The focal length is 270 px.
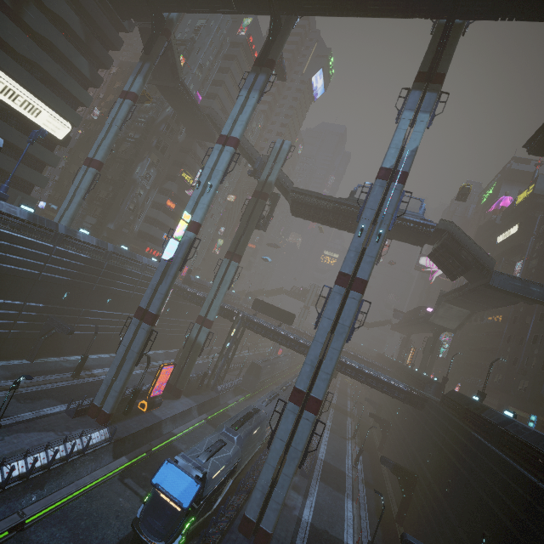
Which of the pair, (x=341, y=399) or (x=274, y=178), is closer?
(x=274, y=178)

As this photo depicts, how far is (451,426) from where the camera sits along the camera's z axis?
957 inches

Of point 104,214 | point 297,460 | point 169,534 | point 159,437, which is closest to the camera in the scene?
point 169,534

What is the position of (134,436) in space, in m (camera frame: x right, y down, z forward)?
(-12.05, 14.44, 23.88)

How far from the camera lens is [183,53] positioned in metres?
46.7

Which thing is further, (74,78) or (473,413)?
(74,78)

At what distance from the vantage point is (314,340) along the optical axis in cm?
1983

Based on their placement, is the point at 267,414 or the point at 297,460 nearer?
the point at 297,460

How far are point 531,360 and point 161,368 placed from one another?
143 feet

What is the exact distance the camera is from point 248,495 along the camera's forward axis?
21.5 meters

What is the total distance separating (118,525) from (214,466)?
620cm

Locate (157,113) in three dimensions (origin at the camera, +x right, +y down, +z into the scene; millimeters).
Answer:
(-19269, -26718, 45844)

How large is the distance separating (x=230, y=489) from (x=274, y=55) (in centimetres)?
4039

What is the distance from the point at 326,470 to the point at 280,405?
8.42 m

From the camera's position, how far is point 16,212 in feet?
77.7

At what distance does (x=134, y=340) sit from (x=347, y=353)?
51.1 metres

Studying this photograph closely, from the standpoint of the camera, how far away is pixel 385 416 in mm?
50219

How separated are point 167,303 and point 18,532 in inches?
1264

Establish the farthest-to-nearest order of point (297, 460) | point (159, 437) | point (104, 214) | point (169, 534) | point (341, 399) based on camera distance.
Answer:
point (341, 399) → point (104, 214) → point (159, 437) → point (297, 460) → point (169, 534)

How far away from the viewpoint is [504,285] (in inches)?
1094

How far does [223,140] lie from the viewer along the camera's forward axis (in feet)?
86.1

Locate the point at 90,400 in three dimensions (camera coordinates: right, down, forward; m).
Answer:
(-15.75, 11.18, 23.61)

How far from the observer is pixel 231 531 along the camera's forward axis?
18.2 metres
